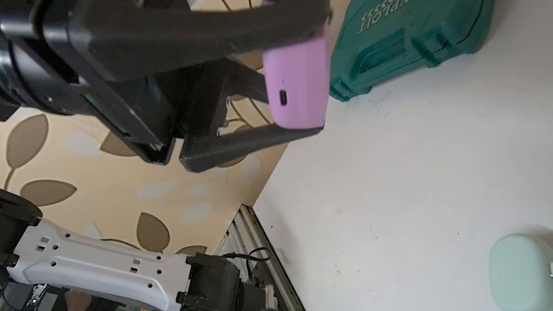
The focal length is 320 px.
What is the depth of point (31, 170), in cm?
63.0
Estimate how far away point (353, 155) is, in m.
0.467
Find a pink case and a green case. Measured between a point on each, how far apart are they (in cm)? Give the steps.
Pink case: pixel (297, 65), depth ~ 12.1 cm
Green case: pixel (419, 14), depth ~ 38.5 cm
Difference in the image plane ~ 23.6 cm
Depth difference = 38.5 - 12.1 = 26.4 cm
Straight-line distance = sqrt(difference in the image plane**2 + depth difference**2) = sqrt(23.6**2 + 26.4**2) = 35.4 cm
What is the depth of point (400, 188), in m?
0.370
